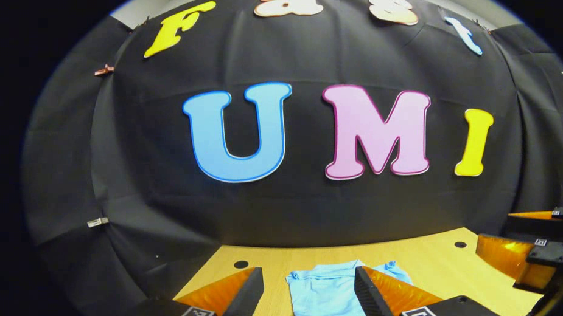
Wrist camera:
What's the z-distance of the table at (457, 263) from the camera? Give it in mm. 333 millimetres
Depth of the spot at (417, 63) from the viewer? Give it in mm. 462 millimetres
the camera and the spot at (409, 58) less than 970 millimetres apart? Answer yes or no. yes
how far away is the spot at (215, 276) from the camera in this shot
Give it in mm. 498 millimetres
